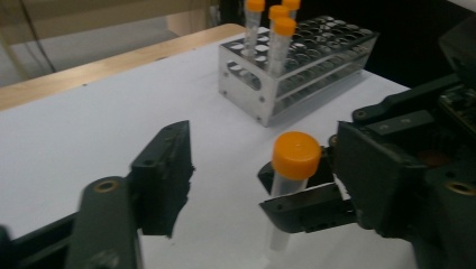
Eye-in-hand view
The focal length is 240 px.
Q: Adding atmospheric haze in post, where far objects fade toward gray, which of the sample tube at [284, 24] or the orange cap at [296, 151] would fade more toward gray?
A: the sample tube
Q: Suppose a cable pulls the orange cap at [296, 151] and the sample tube toward the lens at the same speed. Does the orange cap at [296, 151] arrive first?
A: yes
